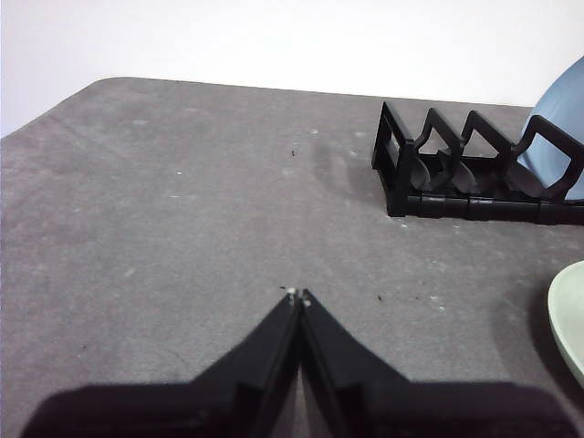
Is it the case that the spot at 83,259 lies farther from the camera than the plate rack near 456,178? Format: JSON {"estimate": false}
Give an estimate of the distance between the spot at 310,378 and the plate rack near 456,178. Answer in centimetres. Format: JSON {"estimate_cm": 38.7}
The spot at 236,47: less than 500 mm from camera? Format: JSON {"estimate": false}
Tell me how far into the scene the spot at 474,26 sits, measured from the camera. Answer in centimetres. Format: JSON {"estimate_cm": 69.2}
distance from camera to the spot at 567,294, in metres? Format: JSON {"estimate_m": 0.303}
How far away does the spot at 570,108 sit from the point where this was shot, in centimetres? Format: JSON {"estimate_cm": 46.9}
